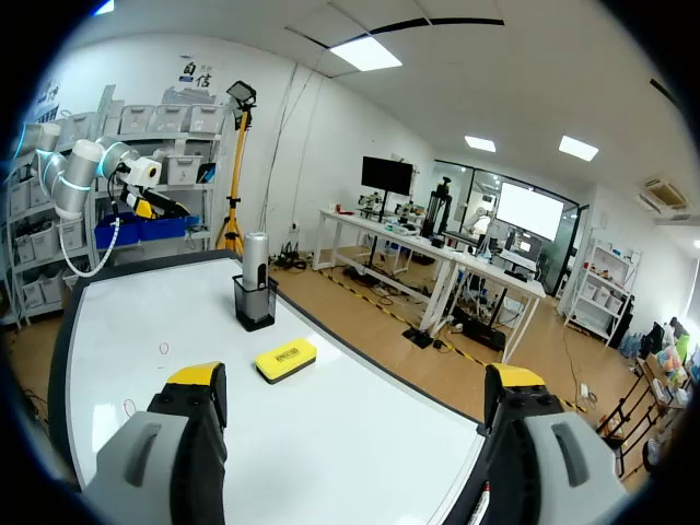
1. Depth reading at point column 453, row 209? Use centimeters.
547
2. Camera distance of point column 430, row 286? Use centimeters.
311
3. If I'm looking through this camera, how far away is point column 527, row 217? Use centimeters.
156
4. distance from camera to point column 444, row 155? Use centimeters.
523
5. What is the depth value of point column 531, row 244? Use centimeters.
162
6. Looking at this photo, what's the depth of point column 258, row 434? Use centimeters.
23
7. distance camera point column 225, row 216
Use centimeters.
219
